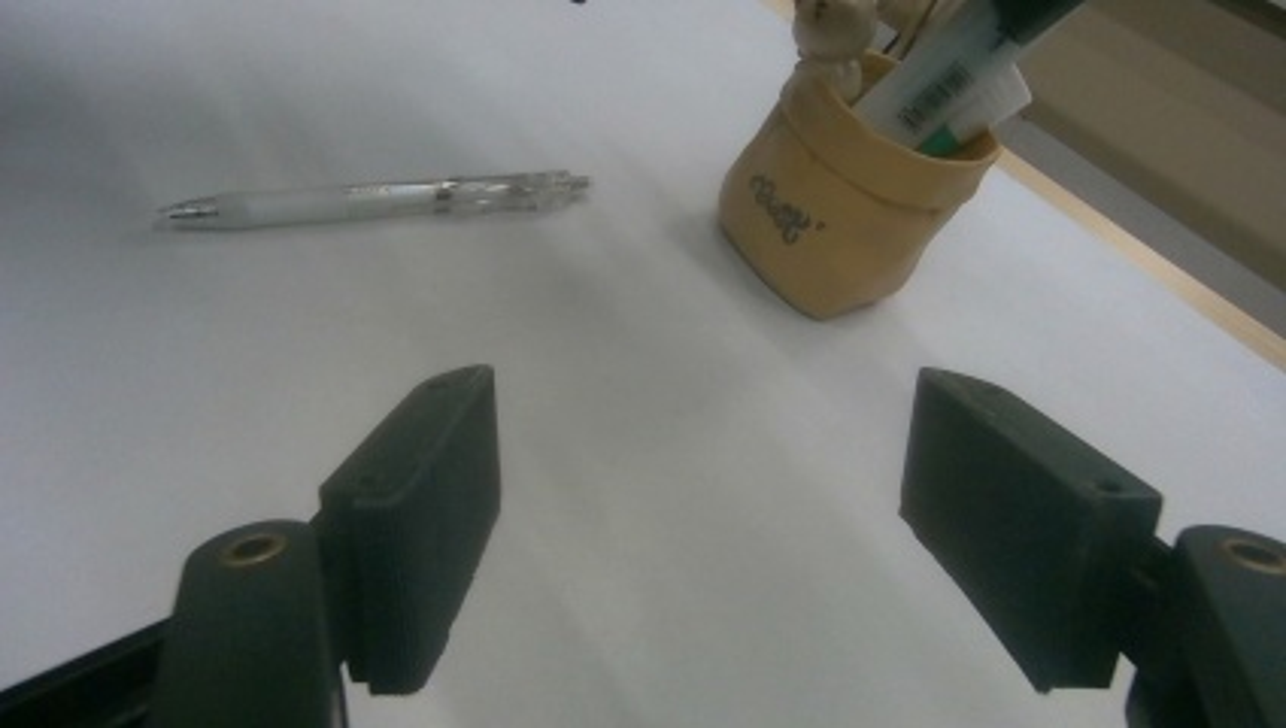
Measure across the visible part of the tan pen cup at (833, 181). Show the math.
True span ≈ 7.4 cm
Opposite edges: (759, 132), (925, 243)
Apparent span = √((925 - 759)² + (243 - 132)²) = 200 px
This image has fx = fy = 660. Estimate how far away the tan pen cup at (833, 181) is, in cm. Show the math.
Depth = focal length · true span / apparent span = 660 · 7.4 / 200 = 24.4 cm
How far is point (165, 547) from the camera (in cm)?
15.0
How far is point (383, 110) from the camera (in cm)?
27.5
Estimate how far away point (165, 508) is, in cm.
15.5
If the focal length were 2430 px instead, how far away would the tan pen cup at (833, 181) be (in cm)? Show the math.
Depth = focal length · true span / apparent span = 2430 · 7.4 / 200 = 89.9 cm
